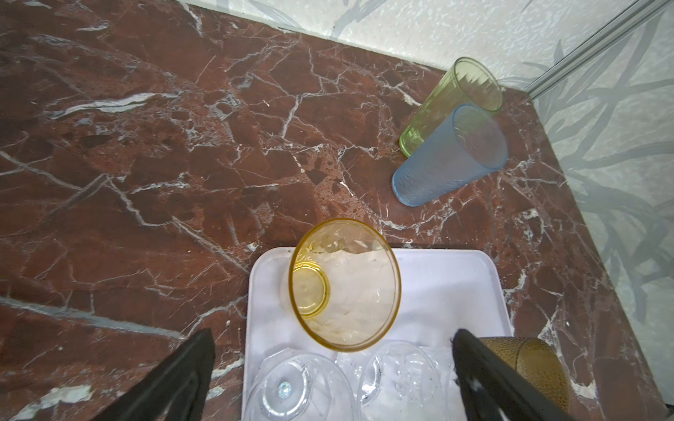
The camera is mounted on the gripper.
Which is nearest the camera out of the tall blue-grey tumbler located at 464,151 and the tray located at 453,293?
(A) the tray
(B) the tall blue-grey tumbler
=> B
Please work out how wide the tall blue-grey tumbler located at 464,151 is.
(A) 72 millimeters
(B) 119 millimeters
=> A
